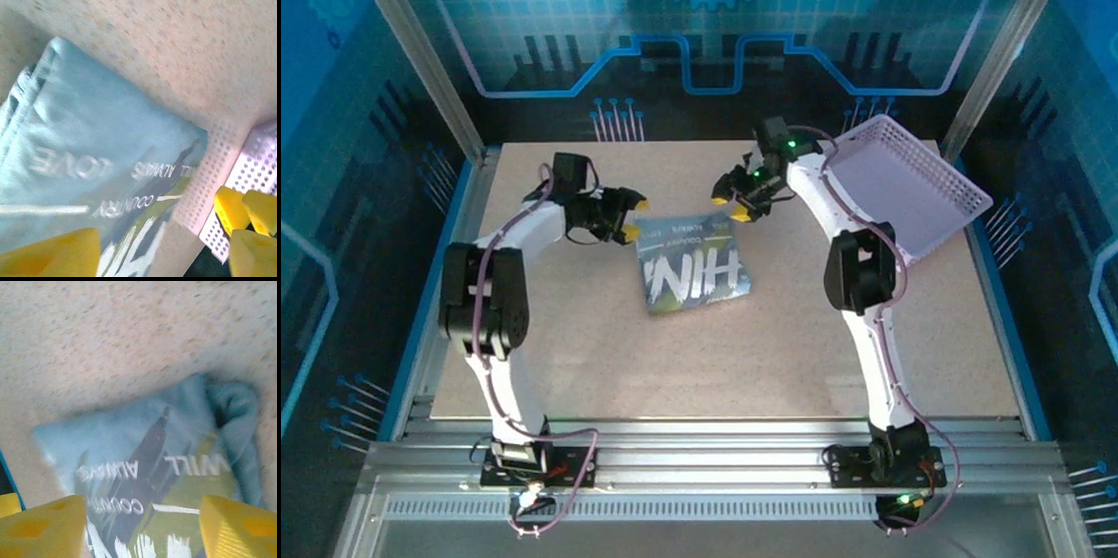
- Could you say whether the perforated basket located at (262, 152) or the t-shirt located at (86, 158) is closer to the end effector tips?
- The t-shirt.
